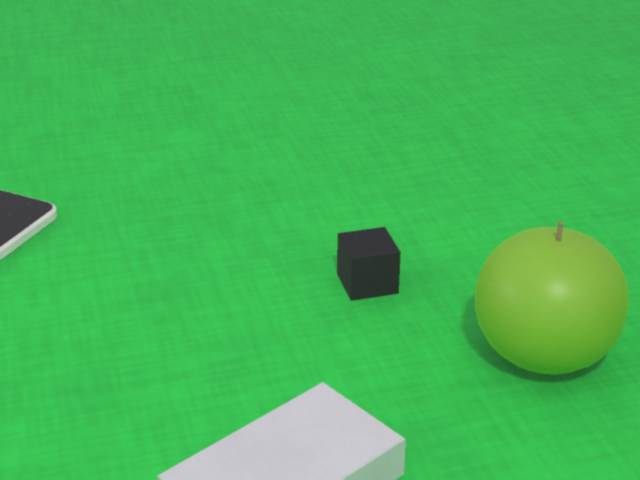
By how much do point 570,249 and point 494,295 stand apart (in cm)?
4.4

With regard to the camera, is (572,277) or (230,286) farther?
(230,286)

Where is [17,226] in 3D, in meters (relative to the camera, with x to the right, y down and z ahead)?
(-0.189, -0.008, 0.707)

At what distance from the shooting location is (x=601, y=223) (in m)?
0.73

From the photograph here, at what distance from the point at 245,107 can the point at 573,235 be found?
371mm

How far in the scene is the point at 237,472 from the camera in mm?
496

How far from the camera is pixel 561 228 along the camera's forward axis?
565 millimetres

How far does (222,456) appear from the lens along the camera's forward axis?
505 mm

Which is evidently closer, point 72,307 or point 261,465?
point 261,465

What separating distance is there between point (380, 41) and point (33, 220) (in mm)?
406

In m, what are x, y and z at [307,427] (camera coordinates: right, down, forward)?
(-0.006, 0.087, 0.522)

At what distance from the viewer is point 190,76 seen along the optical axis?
3.061 ft

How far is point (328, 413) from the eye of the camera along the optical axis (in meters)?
0.53

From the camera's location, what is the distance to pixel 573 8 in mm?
1076

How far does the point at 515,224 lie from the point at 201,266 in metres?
0.20

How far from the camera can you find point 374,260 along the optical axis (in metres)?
0.64

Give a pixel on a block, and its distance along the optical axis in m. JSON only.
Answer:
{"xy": [368, 263], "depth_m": 0.641}

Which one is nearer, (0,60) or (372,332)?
(372,332)
